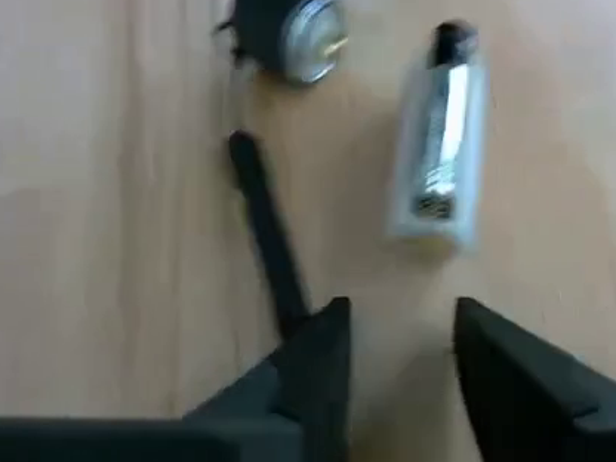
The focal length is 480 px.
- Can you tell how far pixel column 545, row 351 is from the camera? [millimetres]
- 74 mm
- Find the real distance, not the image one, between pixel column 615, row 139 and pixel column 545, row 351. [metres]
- 0.085 m
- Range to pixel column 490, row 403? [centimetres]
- 8.0 cm
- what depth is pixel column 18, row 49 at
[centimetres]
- 17.1 cm
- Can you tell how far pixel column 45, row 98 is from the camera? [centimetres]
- 16.0 cm
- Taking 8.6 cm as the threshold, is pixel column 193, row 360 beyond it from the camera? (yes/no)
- yes
